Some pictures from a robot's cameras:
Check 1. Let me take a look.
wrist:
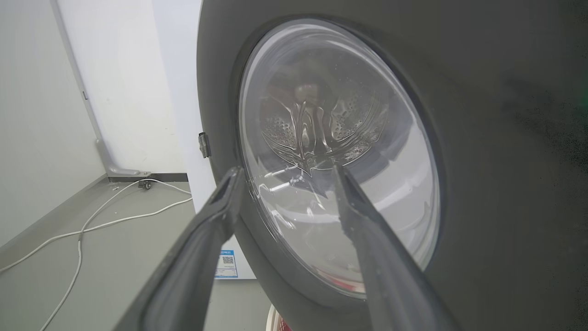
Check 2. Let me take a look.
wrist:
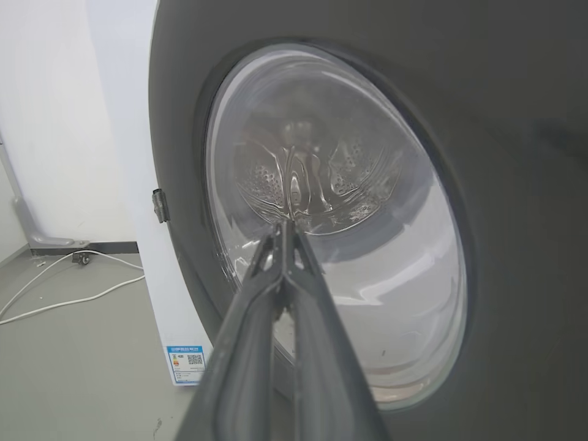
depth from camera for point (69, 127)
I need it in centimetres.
The camera is 92.6 centimetres from point (69, 127).
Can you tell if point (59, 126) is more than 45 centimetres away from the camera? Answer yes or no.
yes
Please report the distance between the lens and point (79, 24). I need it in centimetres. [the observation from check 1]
Roughly 84.1 centimetres.
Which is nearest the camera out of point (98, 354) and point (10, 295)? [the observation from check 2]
Closer: point (98, 354)
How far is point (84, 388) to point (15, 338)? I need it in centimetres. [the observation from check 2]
Around 31.8 centimetres, point to point.
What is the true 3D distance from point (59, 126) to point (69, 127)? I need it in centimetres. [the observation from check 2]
About 3.1 centimetres apart.
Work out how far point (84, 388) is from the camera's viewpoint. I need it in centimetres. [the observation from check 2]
Point (84, 388) sits about 65.2 centimetres away.
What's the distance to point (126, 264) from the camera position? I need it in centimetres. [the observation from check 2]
Depth: 108.2 centimetres.
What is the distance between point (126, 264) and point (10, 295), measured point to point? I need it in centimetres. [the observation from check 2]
34.8 centimetres or so.
